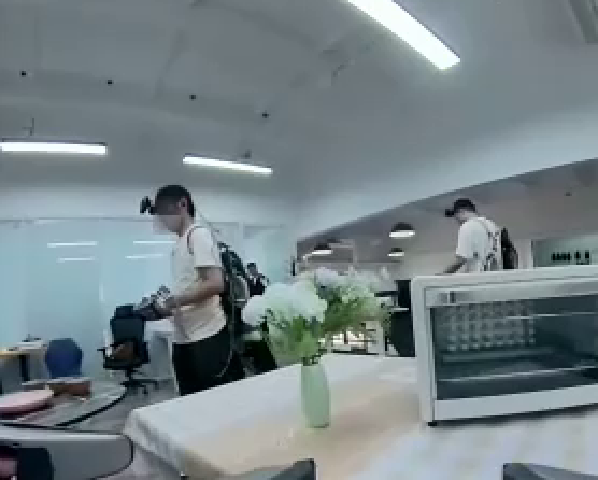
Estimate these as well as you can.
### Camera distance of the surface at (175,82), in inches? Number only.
163.4

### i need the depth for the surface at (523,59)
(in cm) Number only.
284.5

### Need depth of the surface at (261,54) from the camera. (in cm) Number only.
376.9

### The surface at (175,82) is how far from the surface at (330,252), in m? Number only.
3.549

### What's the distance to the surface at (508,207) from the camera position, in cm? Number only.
424.6

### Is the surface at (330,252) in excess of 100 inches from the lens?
yep

